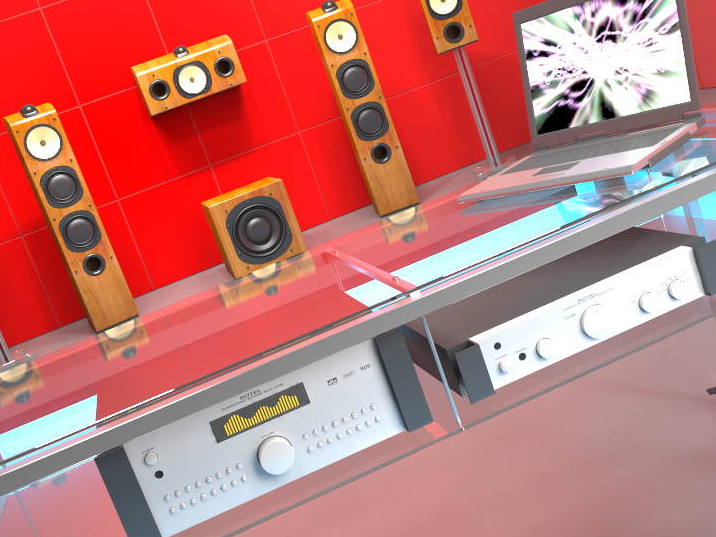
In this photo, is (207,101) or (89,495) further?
(207,101)

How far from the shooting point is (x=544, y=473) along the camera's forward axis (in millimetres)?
2007

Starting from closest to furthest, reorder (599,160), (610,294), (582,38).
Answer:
(610,294), (599,160), (582,38)

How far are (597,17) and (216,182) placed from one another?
3173 millimetres

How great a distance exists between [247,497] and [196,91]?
10.9 feet

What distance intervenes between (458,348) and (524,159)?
0.57 meters

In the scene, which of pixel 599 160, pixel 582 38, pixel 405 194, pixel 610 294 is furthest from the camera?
pixel 405 194

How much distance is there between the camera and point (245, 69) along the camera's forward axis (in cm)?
452

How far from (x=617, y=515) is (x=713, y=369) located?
623 mm

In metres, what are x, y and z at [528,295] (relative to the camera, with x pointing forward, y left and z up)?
(1.36, -0.26, -0.04)

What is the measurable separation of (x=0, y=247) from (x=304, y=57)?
71.3 inches

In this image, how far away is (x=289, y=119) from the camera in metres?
4.62

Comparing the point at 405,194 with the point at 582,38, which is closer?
the point at 582,38

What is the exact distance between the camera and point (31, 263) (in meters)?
4.36

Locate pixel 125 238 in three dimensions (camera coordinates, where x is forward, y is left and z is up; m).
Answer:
(4.47, 1.18, 0.15)

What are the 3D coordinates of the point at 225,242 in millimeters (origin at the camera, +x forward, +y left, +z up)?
(3996, 601, 118)

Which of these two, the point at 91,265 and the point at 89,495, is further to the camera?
the point at 91,265

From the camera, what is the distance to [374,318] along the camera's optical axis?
3.79 feet

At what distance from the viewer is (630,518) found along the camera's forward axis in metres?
1.74

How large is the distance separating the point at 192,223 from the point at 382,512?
2750 millimetres

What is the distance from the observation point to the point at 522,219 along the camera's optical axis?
52.2 inches

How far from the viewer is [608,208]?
1.23 metres

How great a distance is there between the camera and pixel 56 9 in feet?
13.9
